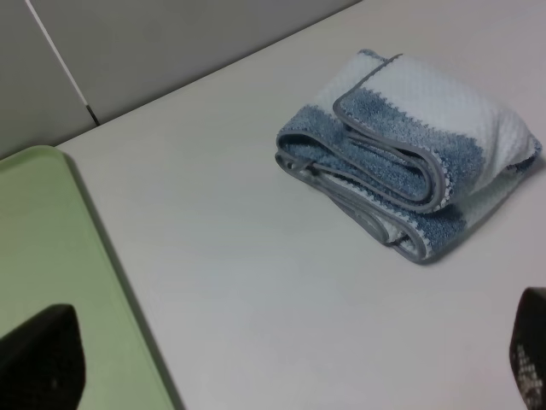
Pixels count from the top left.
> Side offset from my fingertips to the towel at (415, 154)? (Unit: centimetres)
About 11 cm to the right.
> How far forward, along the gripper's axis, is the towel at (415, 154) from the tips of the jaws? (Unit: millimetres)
318 mm along the approach axis.
